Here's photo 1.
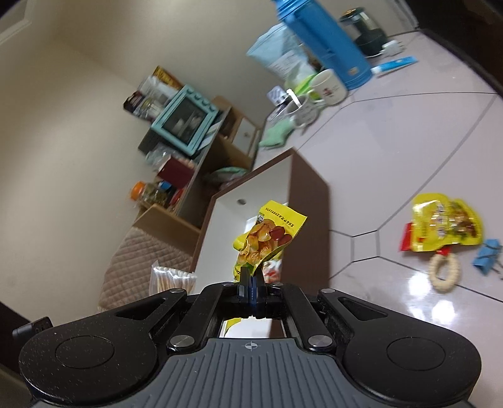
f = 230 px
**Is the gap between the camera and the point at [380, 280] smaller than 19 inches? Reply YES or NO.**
YES

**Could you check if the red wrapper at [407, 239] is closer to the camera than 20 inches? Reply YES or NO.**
YES

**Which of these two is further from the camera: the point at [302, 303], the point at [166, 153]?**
point at [166, 153]

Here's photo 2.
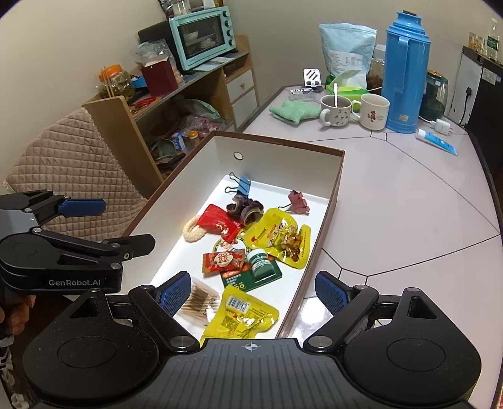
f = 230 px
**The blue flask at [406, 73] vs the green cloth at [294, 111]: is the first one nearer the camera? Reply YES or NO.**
YES

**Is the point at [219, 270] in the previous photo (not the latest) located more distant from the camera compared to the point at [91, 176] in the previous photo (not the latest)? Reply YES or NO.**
NO

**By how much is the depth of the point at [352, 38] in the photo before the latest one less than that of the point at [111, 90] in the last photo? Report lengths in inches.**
8

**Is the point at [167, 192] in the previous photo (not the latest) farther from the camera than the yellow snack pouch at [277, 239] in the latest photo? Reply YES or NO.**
YES

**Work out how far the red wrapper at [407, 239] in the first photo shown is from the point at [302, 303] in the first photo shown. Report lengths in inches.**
11

